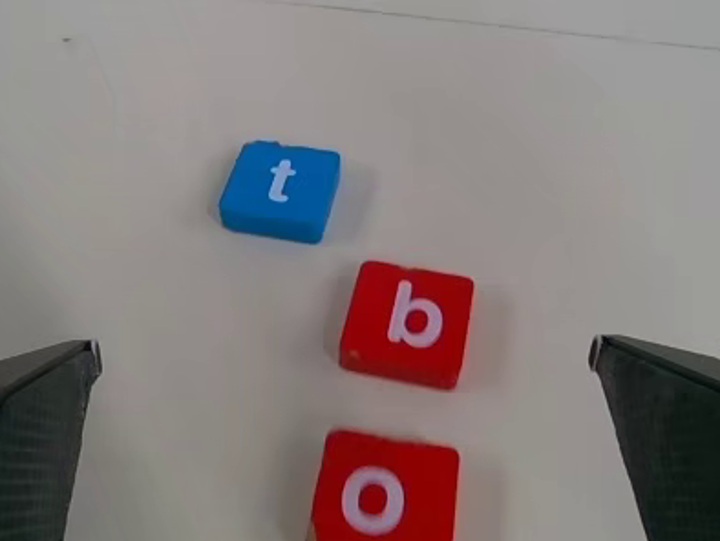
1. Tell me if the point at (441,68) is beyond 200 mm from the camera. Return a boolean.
True
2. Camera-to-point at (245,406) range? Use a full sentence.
In camera coordinates, the point at (245,406) has a depth of 177 mm.
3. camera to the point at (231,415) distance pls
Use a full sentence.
The point at (231,415) appears at a camera distance of 175 mm.
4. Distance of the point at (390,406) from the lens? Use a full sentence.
The range from the camera to the point at (390,406) is 179 mm.
